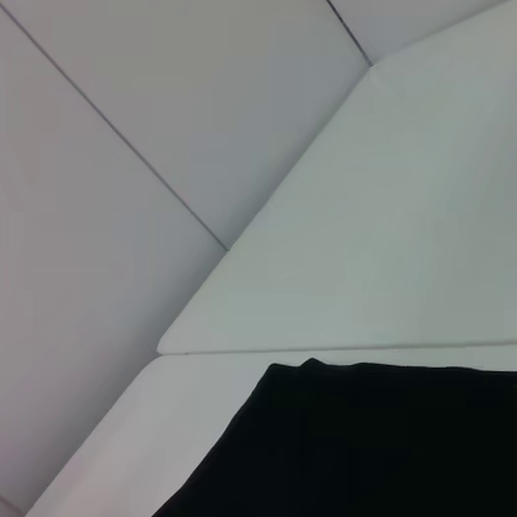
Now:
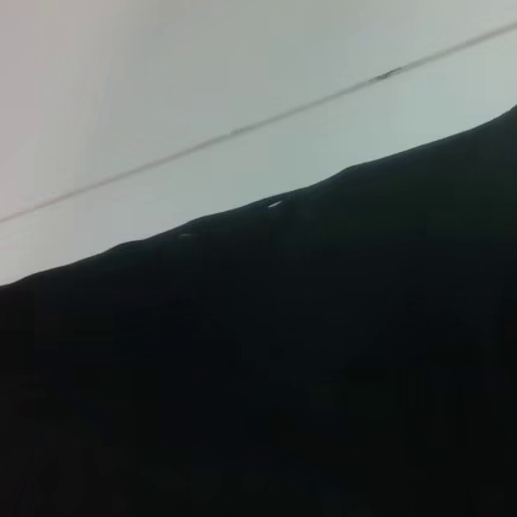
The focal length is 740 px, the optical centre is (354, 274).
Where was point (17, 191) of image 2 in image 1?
[351, 321]
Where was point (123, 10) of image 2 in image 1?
[479, 157]
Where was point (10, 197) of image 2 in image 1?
[342, 325]
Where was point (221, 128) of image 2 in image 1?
out of view
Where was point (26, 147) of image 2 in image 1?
[362, 276]
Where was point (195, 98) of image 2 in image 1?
out of view
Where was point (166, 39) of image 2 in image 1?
out of view
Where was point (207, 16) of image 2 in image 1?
out of view
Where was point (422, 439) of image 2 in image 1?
out of view
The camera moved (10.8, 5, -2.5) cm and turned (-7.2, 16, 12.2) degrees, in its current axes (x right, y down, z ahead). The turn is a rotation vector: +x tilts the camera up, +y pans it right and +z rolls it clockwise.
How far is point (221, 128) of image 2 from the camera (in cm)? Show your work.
Match in image 1: out of view, so can't triangulate
Estimated depth ≈ 49.1 cm
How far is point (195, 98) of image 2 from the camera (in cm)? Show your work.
Match in image 1: out of view, so can't triangulate
Estimated depth ≈ 53.3 cm
